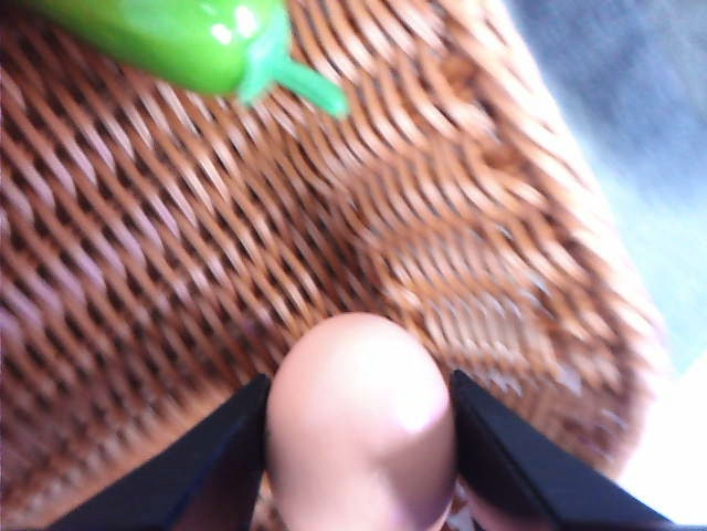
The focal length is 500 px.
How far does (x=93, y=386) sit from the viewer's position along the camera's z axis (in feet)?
0.416

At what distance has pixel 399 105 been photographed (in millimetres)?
115

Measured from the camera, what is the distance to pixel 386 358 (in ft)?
0.331

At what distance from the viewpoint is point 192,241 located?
13.1 cm

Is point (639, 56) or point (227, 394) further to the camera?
point (639, 56)

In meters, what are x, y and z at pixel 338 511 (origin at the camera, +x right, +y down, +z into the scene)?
(-0.005, 0.044, 0.089)

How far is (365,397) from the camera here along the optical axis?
95 millimetres

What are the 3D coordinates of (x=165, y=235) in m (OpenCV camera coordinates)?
(-0.052, -0.008, 0.129)

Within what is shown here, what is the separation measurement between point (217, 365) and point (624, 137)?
175 millimetres

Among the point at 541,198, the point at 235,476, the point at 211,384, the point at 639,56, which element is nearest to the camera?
the point at 235,476

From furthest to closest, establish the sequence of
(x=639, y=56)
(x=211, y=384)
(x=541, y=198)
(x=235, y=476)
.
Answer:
1. (x=639, y=56)
2. (x=211, y=384)
3. (x=541, y=198)
4. (x=235, y=476)

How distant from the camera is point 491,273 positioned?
0.427 feet

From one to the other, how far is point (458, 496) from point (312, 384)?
0.169 ft

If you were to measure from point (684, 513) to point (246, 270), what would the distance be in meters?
0.261

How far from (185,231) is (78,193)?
0.083 ft

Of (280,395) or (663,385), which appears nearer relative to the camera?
(280,395)

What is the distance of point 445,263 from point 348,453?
0.062 m

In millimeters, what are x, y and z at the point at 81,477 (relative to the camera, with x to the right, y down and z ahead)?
(-73, 54, 129)

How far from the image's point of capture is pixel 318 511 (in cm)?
9.1

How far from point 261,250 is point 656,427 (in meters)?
0.112

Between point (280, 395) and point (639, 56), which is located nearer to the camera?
point (280, 395)

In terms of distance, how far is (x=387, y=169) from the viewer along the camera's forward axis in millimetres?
128

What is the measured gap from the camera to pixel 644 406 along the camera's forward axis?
0.124 meters
